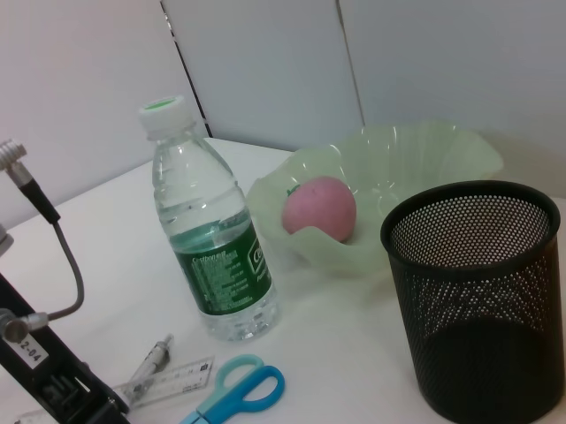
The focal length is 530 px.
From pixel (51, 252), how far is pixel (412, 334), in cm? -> 50.1 cm
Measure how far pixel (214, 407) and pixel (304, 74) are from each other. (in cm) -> 41.5 cm
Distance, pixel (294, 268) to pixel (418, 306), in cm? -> 21.4 cm
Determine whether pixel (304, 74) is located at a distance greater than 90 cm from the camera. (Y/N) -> N
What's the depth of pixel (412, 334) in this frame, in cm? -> 28.0 cm
